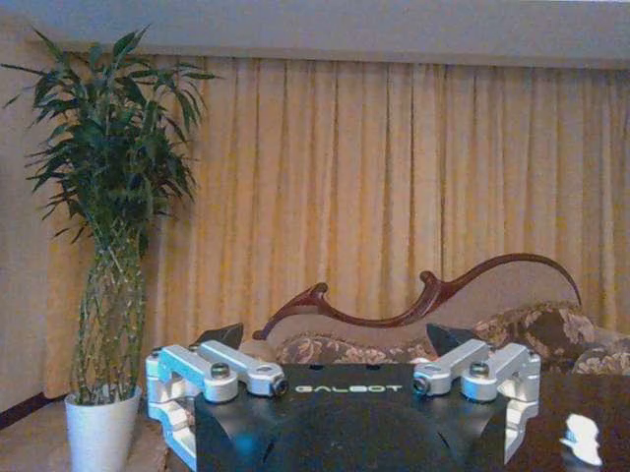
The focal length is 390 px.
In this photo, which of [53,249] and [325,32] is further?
[53,249]

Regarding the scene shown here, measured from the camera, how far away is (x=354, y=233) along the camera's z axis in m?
2.552

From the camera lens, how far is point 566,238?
2.582 metres

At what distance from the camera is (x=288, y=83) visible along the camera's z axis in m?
2.603

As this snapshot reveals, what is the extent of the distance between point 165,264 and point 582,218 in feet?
9.165

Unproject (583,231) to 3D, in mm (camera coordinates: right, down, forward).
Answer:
(1792, -66, 2585)

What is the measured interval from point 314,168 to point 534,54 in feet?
4.993

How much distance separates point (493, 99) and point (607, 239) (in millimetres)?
1204

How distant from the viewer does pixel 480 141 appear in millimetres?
2613

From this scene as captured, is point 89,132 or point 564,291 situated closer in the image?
point 89,132

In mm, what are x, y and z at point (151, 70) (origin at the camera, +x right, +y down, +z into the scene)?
(-829, -856, 1921)

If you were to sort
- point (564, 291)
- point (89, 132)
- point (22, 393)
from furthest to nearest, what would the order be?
point (22, 393)
point (564, 291)
point (89, 132)

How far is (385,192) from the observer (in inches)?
101.03

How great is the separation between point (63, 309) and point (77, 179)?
3.943 feet

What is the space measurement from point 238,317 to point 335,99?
1.581 meters

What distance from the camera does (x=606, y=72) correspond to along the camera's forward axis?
2643 mm

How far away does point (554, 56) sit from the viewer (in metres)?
2.367

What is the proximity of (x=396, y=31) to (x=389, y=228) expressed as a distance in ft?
3.798

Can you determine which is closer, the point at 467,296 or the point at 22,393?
the point at 467,296

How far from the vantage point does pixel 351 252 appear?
8.362 ft

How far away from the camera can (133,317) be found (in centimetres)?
199.7

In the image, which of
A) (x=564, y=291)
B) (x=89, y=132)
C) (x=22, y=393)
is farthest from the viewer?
(x=22, y=393)

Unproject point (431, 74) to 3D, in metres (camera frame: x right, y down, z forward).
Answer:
(0.767, -1.119, 2.577)
